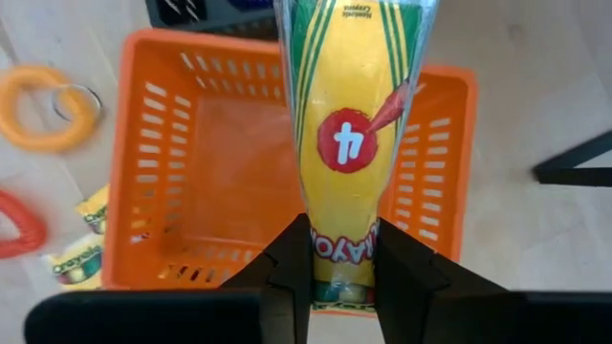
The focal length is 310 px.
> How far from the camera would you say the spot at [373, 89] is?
Approximately 2.6in.
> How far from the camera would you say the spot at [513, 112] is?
Approximately 7.6in.
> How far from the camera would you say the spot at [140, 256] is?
Approximately 5.6in.
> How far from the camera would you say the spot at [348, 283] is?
Approximately 3.2in.
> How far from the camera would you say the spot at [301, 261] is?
Approximately 2.7in.
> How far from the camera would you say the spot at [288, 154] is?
Approximately 7.2in.
